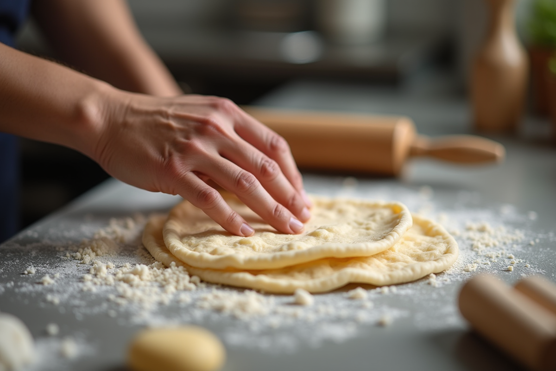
closer one (the wooden rolling pin at <367, 142>, the stacked dough round at <307, 252>):
stacked dough round
depth of the spot at pixel <48, 299> (inches):
23
3D dist the stacked dough round at <307, 252> to the wooden rolling pin at <367, 142> (inches):
11
closer to camera (the spot at pixel <335, 208> vs the spot at pixel <387, 272>):
spot at pixel <387, 272>
Euclidean the spot at pixel <48, 299>–the spot at pixel <387, 272> (inches):
9
the spot at pixel <17, 79> / the spot at pixel <335, 208> distance (inches):
11
the spot at pixel <17, 79> depth (inches):
26
